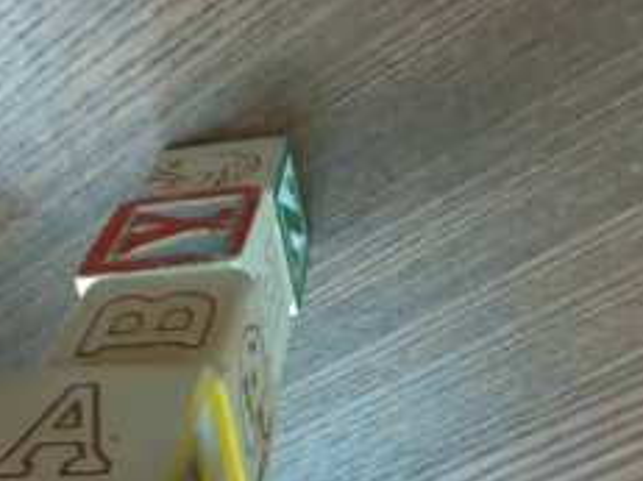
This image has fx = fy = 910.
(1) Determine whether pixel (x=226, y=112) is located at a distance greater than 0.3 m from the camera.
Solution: no
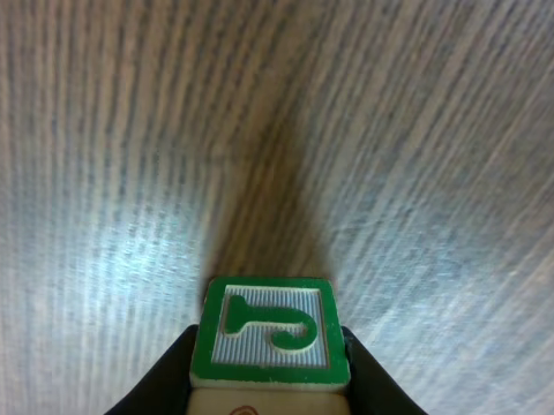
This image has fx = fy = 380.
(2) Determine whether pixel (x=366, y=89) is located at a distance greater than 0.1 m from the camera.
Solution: no
